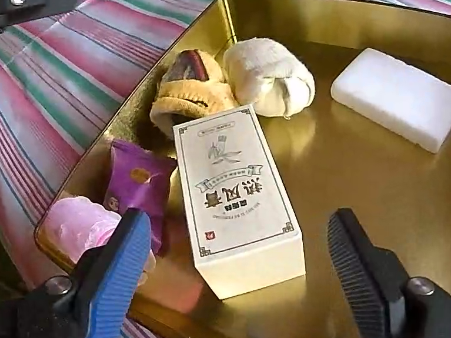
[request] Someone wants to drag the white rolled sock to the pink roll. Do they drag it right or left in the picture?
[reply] Left.
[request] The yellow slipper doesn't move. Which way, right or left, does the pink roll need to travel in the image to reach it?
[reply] Right.
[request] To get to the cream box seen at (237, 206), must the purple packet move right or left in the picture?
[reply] Right.
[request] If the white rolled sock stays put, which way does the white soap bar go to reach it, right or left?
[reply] Left.
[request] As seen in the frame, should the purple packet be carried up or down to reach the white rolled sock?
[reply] Up.
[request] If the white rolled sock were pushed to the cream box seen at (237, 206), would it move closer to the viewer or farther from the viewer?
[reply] Closer.
